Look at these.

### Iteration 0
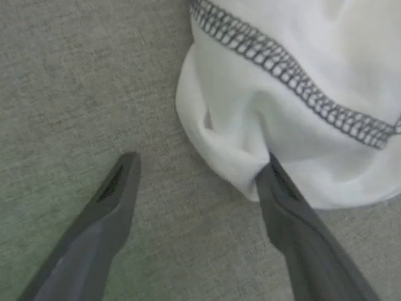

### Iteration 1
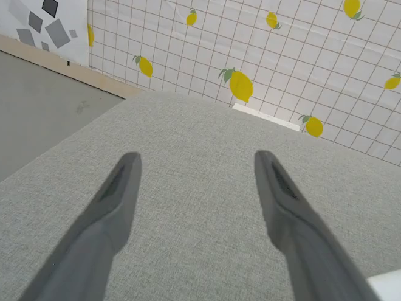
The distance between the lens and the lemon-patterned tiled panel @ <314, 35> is 0.821 meters.
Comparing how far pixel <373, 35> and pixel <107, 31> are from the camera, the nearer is pixel <373, 35>.
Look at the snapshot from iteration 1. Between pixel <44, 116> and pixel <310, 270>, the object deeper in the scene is pixel <44, 116>.
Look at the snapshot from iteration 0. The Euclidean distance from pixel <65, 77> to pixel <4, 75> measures 0.019 meters.
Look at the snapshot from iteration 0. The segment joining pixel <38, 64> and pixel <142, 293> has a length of 0.083 meters.
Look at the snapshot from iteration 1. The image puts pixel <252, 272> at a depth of 0.227 meters.
